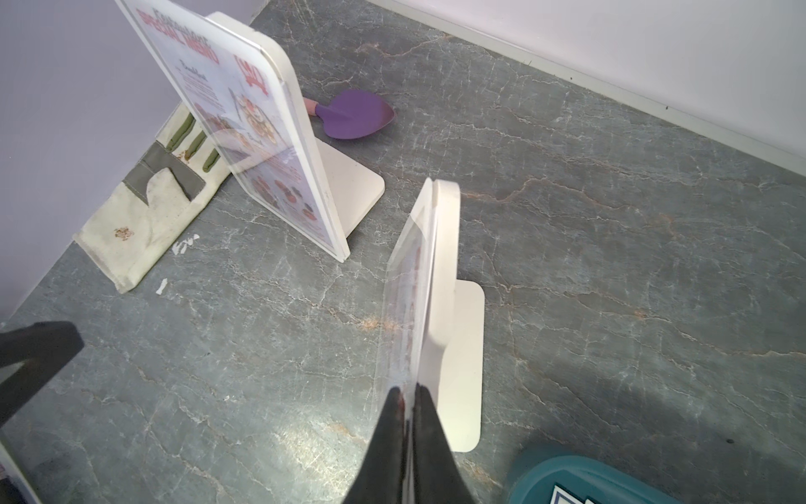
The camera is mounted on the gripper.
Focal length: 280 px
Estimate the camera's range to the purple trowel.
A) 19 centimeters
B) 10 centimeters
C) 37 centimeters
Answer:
C) 37 centimeters
